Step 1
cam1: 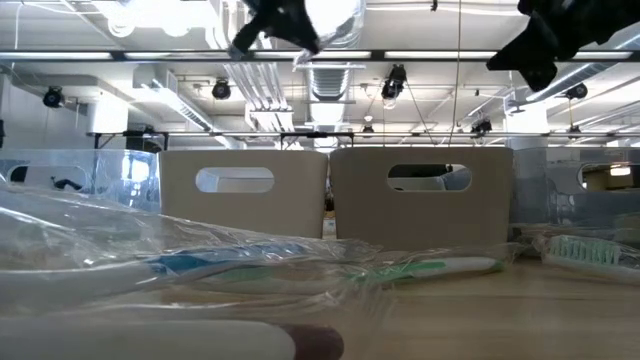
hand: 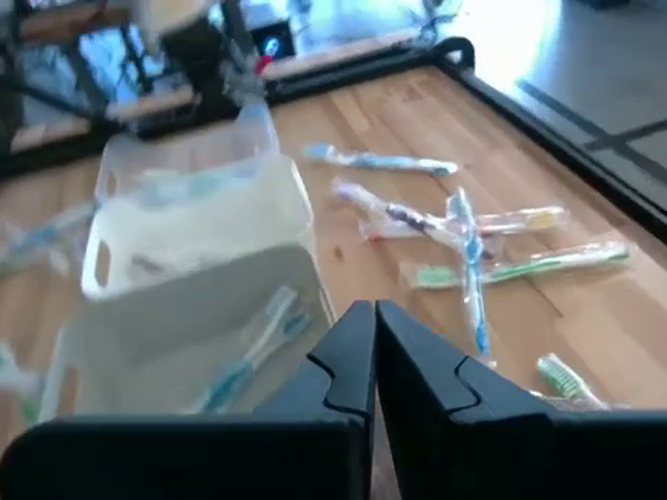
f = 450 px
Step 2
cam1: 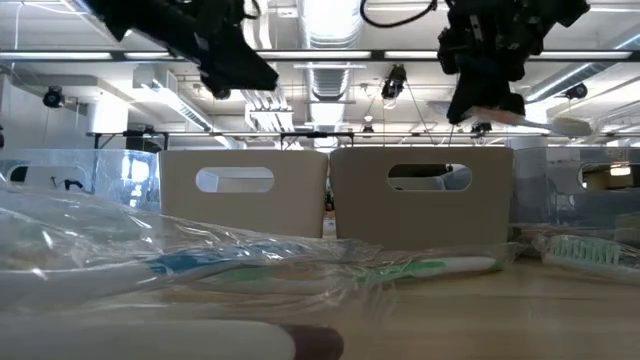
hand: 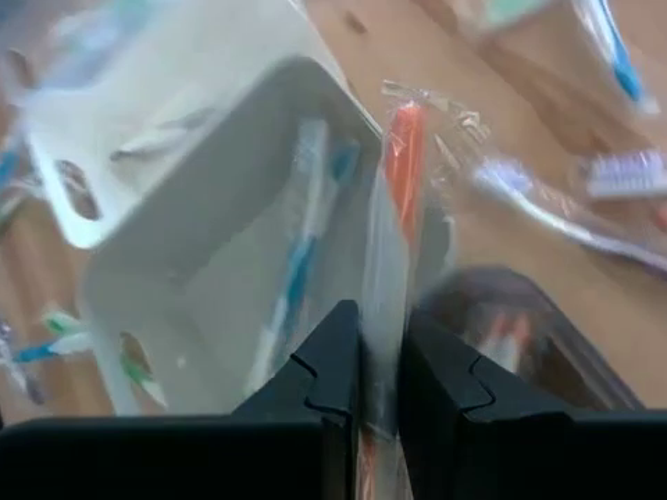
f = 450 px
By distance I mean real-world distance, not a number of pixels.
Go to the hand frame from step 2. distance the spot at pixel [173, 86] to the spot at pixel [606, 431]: 0.383 m
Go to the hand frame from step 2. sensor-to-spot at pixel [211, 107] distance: 0.339 m
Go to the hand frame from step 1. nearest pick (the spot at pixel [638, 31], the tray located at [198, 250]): the tray located at [198, 250]
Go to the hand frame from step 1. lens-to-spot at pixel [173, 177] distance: 0.589 m
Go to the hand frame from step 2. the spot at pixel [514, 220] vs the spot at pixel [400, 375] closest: the spot at pixel [400, 375]
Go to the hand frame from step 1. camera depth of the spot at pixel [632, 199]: 0.425 m
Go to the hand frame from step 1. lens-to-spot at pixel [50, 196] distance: 0.631 m
